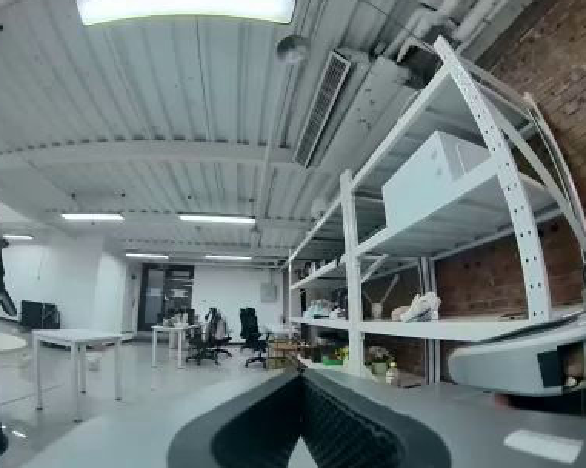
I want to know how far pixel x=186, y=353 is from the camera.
4.62 m
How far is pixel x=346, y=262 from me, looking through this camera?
1.38 m
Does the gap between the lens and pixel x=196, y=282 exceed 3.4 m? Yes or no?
Yes
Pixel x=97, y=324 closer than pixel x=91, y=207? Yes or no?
No
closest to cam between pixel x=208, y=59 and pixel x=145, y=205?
Pixel x=208, y=59
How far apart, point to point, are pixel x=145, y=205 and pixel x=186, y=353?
3.37 m
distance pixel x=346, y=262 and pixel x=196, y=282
5.36 m
